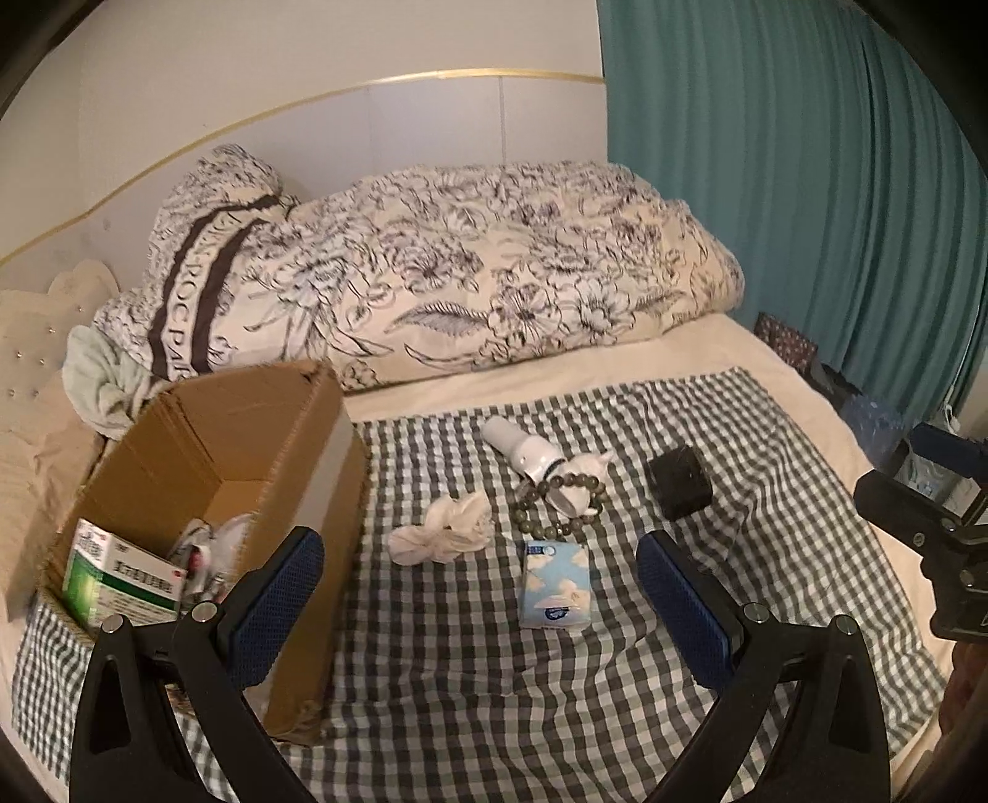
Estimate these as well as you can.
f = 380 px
the checked cloth at pixel (469, 679) distance from viewpoint:
22.5 cm.
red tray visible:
No.
white rag visible:
Yes.
depth at the cardboard box at pixel (247, 432):
34.6 cm.
